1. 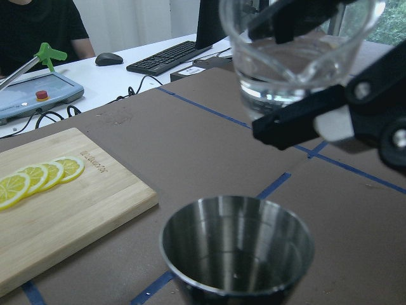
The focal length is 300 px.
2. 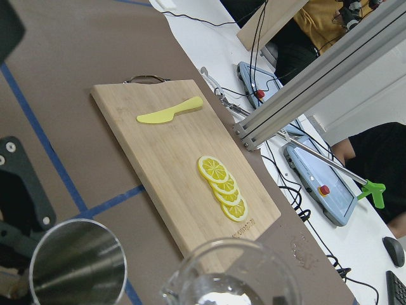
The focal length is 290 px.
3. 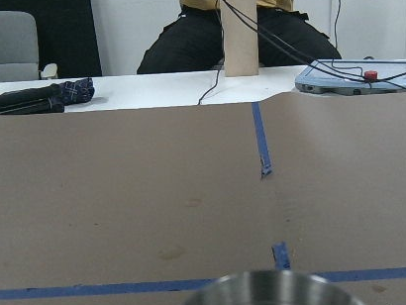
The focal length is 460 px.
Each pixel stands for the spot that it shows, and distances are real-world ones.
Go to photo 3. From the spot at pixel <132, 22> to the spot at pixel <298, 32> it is 1.241m.
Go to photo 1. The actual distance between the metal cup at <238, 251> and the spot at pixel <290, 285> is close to 0.057m.
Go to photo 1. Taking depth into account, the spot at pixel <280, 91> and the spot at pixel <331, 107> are 0.023m apart.
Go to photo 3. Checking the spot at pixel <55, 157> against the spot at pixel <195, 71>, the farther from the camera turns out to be the spot at pixel <195, 71>.
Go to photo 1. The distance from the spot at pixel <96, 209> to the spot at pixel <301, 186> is 0.262m.
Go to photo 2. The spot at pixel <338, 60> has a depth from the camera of 0.485m.
